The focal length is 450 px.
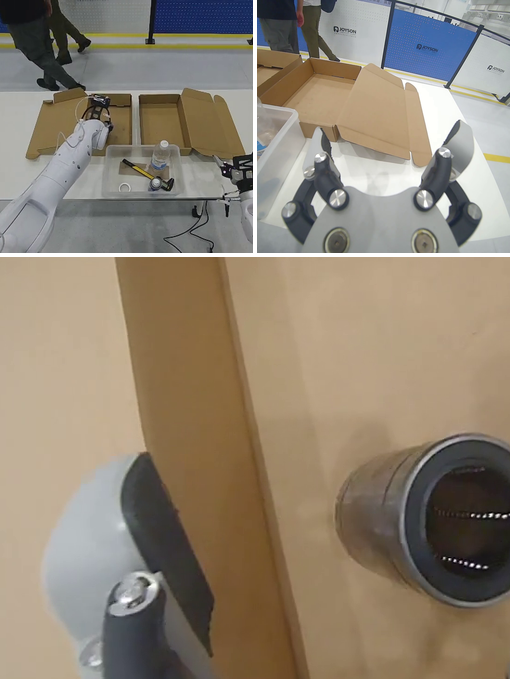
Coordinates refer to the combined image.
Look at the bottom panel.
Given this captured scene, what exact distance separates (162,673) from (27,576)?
179 mm

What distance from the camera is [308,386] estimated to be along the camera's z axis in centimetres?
21.8

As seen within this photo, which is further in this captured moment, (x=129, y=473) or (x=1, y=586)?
(x=1, y=586)

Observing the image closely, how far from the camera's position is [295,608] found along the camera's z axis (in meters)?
0.21

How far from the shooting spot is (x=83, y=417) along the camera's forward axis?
20.2 centimetres

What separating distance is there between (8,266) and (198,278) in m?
0.10

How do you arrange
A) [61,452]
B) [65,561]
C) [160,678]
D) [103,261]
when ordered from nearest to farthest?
[160,678] → [65,561] → [103,261] → [61,452]

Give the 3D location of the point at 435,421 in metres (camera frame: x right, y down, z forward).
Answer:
(0.081, -0.021, 0.191)

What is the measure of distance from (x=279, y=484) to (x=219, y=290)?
10.5 centimetres

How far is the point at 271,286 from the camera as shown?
0.23 meters

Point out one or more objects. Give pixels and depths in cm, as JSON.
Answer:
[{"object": "cardboard box", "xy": [475, 269], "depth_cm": 18.5}]

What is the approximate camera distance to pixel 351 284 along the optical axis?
0.21 meters

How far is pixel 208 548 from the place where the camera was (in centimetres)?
18.9

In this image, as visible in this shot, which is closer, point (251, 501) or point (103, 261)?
point (103, 261)

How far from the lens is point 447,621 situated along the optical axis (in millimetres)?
186

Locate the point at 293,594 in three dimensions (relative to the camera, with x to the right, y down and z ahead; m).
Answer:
(0.018, 0.061, 0.216)

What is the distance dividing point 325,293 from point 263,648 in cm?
16.9

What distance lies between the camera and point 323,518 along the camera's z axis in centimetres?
21.1
